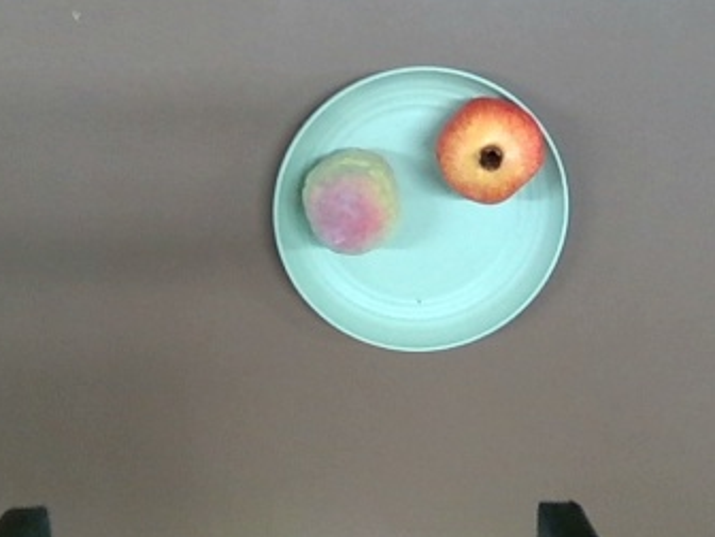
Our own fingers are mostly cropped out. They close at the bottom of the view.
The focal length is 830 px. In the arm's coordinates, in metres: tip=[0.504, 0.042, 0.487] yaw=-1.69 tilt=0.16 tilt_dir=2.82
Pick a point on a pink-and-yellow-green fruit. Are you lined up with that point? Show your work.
Pink-and-yellow-green fruit: at (352, 203)
Going straight down, the gripper lands at: (348, 129)
Gap right in the image ≈ 0.003 m
Gap up in the image ≈ -0.044 m
Image right, in the arm's axes = (cos(yaw), sin(yaw)) = (cos(-1.69), sin(-1.69)) = (-0.119, -0.993)
Image up, in the arm's axes = (-sin(yaw), cos(yaw)) = (0.993, -0.119)
Move = gap right × image right + gap up × image up = 0.003 × (-0.119, -0.993) + (-0.044) × (0.993, -0.119) = (-0.044, 0.002) m
Goal = tip + move = (0.504, 0.042) + (-0.044, 0.002) = (0.460, 0.044) m
Distance to move = √((-0.044)² + 0.002²) = 0.044 m
Lined up (within 0.02 m)? 0.044 ≥ 0.02, so no
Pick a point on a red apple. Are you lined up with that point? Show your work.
Red apple: at (488, 150)
Going straight down, the gripper lands at: (348, 129)
Gap right in the image ≈ 0.096 m
Gap up in the image ≈ -0.005 m
Image right, in the arm's axes = (cos(yaw), sin(yaw)) = (cos(-1.69), sin(-1.69)) = (-0.119, -0.993)
Image up, in the arm's axes = (-sin(yaw), cos(yaw)) = (0.993, -0.119)
Move = gap right × image right + gap up × image up = 0.096 × (-0.119, -0.993) + (-0.005) × (0.993, -0.119) = (-0.016, -0.095) m
Goal = tip + move = (0.504, 0.042) + (-0.016, -0.095) = (0.488, -0.053) m
Distance to move = √((-0.016)² + (-0.095)²) = 0.096 m
Lined up (within 0.02 m)? 0.096 ≥ 0.02, so no
